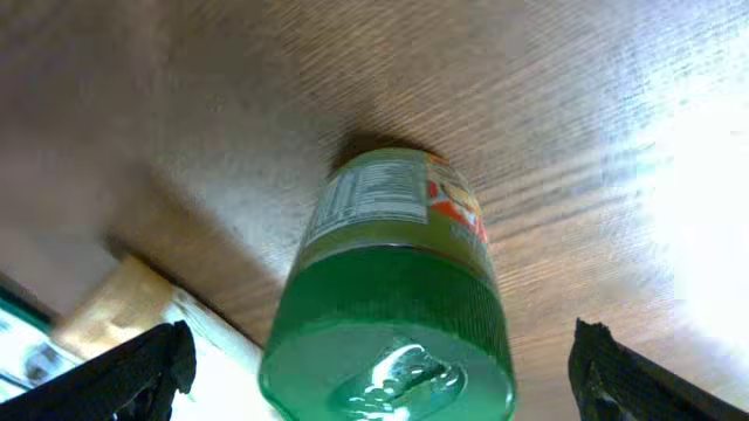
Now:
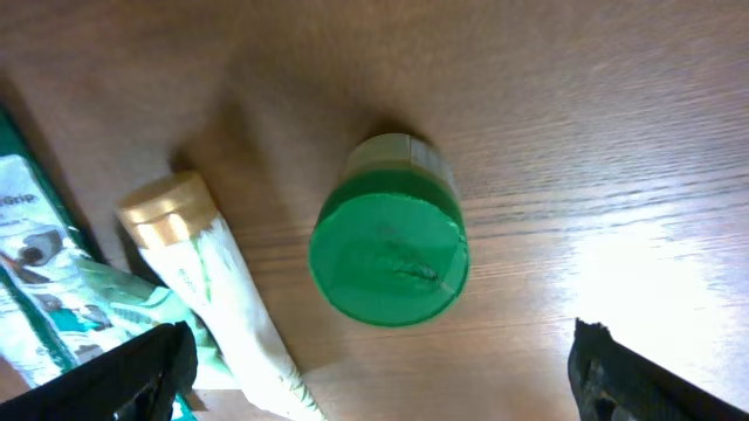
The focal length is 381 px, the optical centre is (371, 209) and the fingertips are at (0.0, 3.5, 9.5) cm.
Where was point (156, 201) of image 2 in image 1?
[90, 314]
